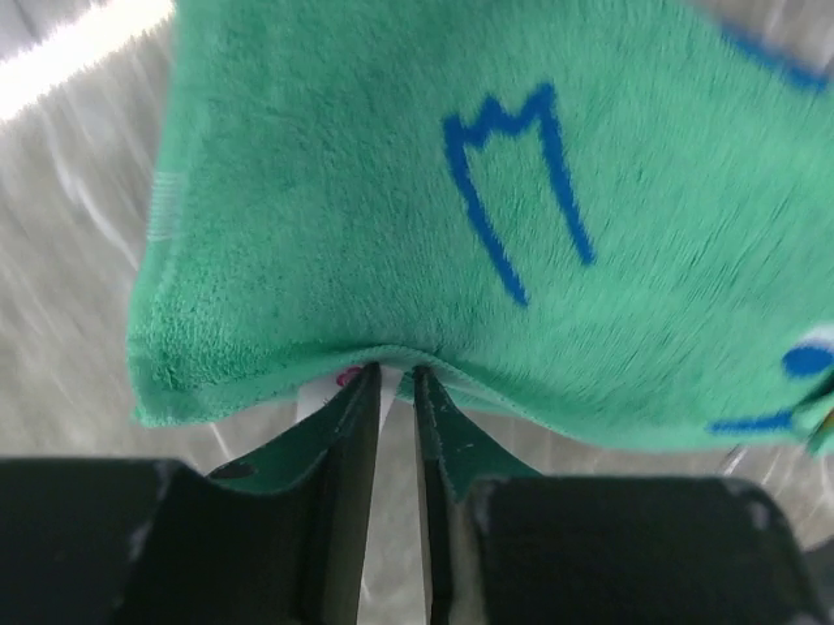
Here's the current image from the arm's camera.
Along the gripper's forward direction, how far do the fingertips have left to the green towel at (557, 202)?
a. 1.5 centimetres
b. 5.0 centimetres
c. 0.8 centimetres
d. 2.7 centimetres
d

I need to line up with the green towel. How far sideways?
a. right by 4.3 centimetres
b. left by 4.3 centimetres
a

